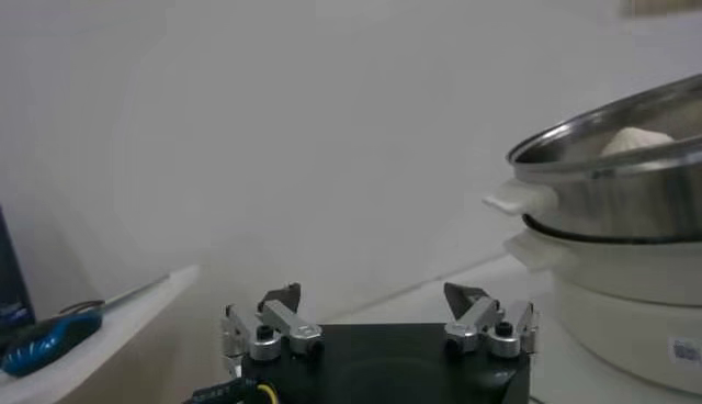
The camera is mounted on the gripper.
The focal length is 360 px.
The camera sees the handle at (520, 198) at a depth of 32.9 cm.
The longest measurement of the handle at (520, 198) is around 7.1 cm.
